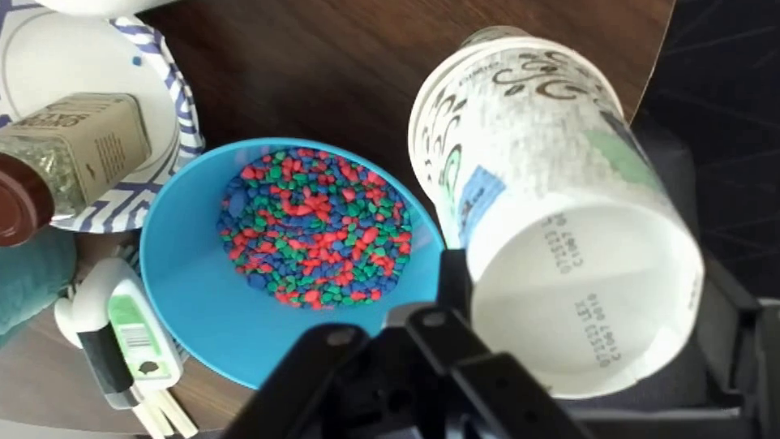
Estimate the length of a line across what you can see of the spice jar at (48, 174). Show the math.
Actual size: about 5.6 cm
Edges: (20, 119), (70, 215)
Size in pixels = sqrt((70 - 20)^2 + (215 - 119)^2) = 108 px
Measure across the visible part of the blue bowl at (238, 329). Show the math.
Actual size: about 16.1 cm
Edges: (154, 306), (407, 190)
Size in pixels = sqrt((407 - 154)^2 + (306 - 190)^2) = 278 px
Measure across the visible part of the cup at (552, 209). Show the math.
Actual size: about 5.7 cm
Edges: (466, 256), (647, 159)
Size in pixels = sqrt((647 - 466)^2 + (256 - 159)^2) = 205 px
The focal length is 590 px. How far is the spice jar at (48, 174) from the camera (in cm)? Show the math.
Depth = focal length * actual size / size in pixels = 590 * 5.6 / 108 = 30.6 cm
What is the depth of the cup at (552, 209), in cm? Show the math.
Depth = focal length * actual size / size in pixels = 590 * 5.7 / 205 = 16.4 cm
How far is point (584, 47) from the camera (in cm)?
34.6
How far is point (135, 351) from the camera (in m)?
0.41
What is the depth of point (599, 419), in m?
0.10
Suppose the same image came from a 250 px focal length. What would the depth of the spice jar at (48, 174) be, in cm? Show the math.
Depth = focal length * actual size / size in pixels = 250 * 5.6 / 108 = 13.0 cm
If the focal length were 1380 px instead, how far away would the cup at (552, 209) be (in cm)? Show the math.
Depth = focal length * actual size / size in pixels = 1380 * 5.7 / 205 = 38.4 cm
